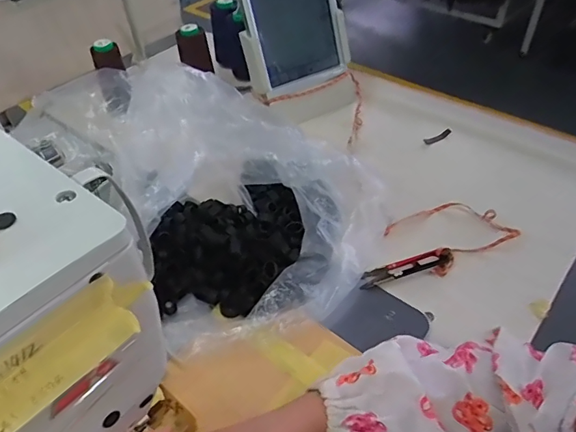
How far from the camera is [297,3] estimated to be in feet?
2.29

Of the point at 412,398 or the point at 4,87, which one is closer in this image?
the point at 412,398

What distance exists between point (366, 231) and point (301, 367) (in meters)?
0.18

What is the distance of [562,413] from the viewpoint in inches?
11.44

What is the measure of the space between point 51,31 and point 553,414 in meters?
1.01

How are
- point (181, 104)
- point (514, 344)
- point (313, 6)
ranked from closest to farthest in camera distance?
point (514, 344), point (181, 104), point (313, 6)

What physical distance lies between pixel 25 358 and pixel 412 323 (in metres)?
0.36

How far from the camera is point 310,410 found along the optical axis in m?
0.33

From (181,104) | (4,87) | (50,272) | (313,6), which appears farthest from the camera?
(4,87)

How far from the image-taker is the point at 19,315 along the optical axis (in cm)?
19.7

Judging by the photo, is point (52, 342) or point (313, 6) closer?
point (52, 342)

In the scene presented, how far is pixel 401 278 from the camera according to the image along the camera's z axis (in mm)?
504

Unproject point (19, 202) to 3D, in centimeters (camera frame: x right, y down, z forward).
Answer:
(-13.2, -0.7, 23.1)

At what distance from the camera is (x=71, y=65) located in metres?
0.97

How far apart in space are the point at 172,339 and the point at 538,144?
0.58 metres

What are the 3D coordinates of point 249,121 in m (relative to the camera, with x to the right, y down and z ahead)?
(-0.044, -0.107, 0.537)

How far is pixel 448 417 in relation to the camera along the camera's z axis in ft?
1.11

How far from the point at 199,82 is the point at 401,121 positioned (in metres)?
0.36

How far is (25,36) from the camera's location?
85.3 centimetres

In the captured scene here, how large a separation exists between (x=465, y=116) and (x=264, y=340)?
1.580 ft

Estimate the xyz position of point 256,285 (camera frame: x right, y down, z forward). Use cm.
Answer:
(-3.2, 7.1, 47.6)

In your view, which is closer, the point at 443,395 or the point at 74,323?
the point at 74,323

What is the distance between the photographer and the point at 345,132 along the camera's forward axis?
29.74 inches
